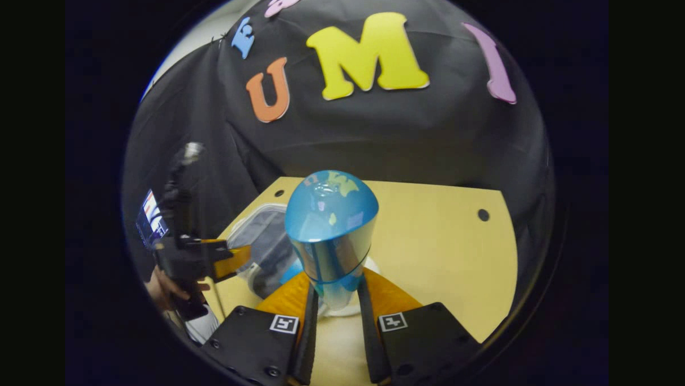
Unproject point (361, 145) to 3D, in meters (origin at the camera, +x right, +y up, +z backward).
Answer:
(0.069, 0.192, -0.618)

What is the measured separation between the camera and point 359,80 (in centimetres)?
46.3

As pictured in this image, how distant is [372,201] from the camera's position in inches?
3.02

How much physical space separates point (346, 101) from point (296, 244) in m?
0.604

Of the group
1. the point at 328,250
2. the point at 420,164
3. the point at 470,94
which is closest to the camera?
the point at 328,250

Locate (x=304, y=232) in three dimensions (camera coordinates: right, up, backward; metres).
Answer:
(-0.014, -0.017, -0.064)

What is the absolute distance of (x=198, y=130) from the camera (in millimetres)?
752

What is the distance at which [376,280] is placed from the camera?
113mm

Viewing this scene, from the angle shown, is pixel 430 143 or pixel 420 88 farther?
pixel 430 143

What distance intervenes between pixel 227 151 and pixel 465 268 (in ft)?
4.253

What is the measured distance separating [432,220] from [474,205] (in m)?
0.164

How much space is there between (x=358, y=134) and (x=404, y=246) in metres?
0.434

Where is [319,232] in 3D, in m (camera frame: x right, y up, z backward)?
(-0.008, -0.016, -0.062)

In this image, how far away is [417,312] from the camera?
6.5 centimetres

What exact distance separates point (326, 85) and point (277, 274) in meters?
0.698

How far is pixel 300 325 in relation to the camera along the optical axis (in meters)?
0.065

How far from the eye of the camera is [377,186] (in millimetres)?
671

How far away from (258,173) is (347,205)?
1.141 metres

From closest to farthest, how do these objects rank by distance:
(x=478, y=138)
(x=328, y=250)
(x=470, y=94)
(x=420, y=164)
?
(x=328, y=250) < (x=470, y=94) < (x=478, y=138) < (x=420, y=164)

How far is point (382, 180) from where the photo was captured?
0.686 m

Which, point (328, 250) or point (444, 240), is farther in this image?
point (444, 240)

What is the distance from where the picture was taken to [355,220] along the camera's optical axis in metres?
0.066
